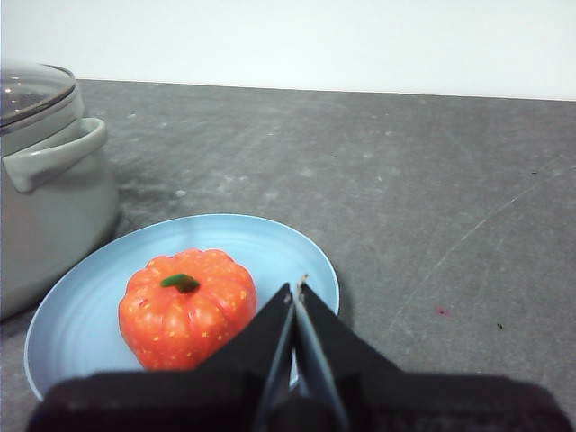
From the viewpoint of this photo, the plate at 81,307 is 29.1 centimeters away.
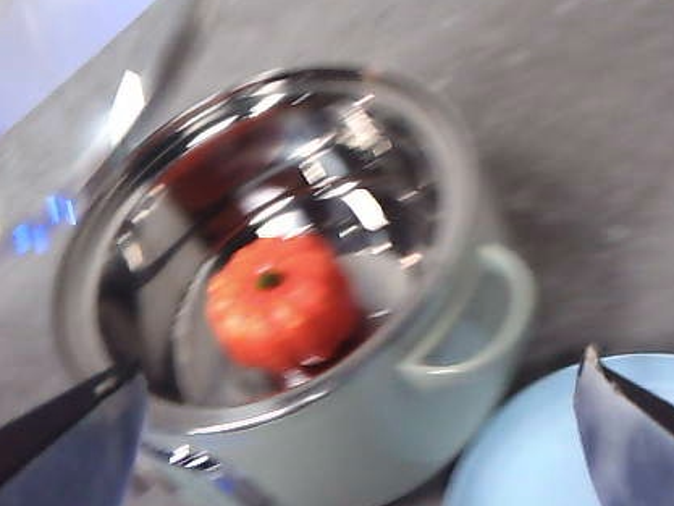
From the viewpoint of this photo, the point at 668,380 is 36.7 centimeters away.
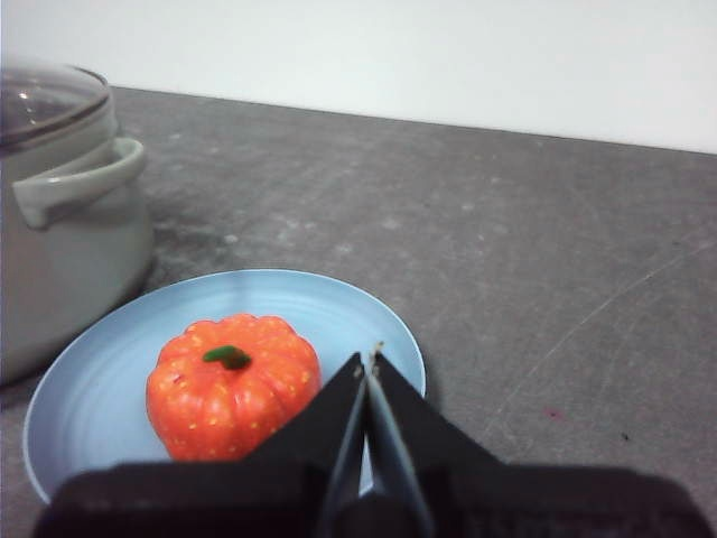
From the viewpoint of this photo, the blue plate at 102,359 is 29.5 centimeters away.
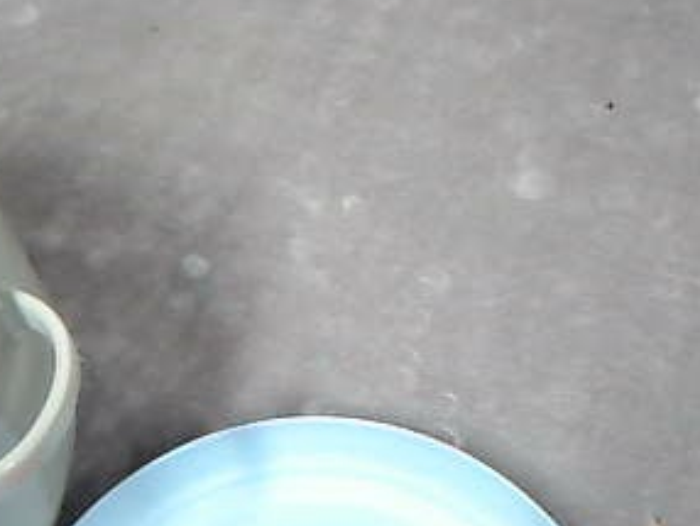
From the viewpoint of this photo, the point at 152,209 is 48.7 centimeters away.
